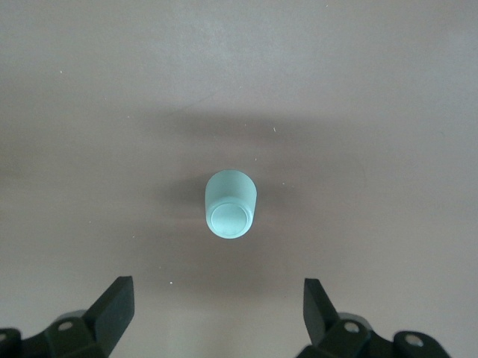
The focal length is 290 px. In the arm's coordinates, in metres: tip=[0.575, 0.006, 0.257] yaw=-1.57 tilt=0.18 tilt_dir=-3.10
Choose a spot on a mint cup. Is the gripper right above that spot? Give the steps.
Mint cup: at (231, 192)
Where the gripper would land: (229, 169)
Error right in the image ≈ 0.003 m
Error up in the image ≈ -0.012 m
Image right, in the arm's axes = (cos(yaw), sin(yaw)) = (cos(-1.57), sin(-1.57)) = (0.001, -1.000)
Image up, in the arm's axes = (-sin(yaw), cos(yaw)) = (1.000, 0.001)
Move = error right × image right + error up × image up = 0.003 × (0.001, -1.000) + (-0.012) × (1.000, 0.001) = (-0.012, -0.003) m
New position = tip + move = (0.575, 0.006) + (-0.012, -0.003) = (0.563, 0.003) m
Length of the move = √((-0.012)² + (-0.003)²) = 0.012 m
Lined up (within 0.02 m)? 0.012 < 0.02, so yes
